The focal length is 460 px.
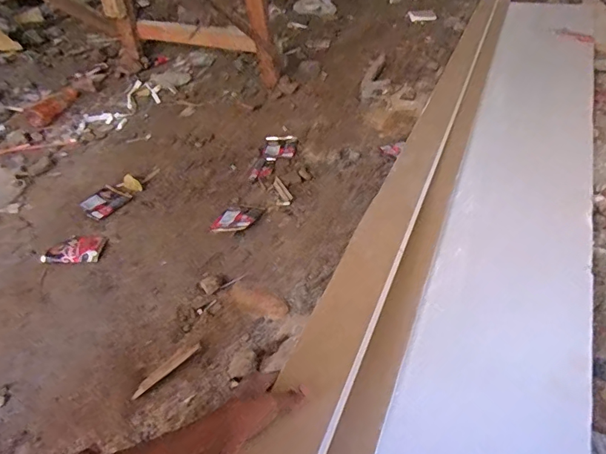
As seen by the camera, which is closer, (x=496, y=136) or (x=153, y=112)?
(x=496, y=136)

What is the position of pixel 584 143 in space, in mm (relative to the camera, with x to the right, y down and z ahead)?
(649, -194, 1053)

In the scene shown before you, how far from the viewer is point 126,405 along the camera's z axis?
651 millimetres

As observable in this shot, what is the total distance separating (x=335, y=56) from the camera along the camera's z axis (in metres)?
1.64

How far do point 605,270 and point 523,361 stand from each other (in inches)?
11.06

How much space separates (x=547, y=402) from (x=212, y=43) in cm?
154.6

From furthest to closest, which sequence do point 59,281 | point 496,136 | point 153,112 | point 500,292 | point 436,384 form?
point 153,112
point 496,136
point 59,281
point 500,292
point 436,384

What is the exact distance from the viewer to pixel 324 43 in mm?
1738

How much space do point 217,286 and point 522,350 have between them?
51.5cm

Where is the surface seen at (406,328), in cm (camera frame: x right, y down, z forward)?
(15.3, 15.0, 67.5)

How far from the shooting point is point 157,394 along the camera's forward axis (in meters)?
0.67

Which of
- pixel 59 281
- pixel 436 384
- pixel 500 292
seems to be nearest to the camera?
pixel 436 384

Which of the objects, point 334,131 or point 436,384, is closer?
point 436,384

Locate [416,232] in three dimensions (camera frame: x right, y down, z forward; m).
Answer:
(0.204, 0.010, 0.825)

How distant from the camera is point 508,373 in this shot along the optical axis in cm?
63.9

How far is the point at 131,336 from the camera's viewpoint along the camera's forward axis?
0.76 m

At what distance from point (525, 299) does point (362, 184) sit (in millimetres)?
449

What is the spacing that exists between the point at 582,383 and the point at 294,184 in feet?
2.28

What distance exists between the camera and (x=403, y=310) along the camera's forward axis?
2.279 ft

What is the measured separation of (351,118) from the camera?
130.6 centimetres

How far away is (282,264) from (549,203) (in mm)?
539

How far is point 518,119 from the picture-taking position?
3.772ft

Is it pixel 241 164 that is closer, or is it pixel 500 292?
pixel 500 292
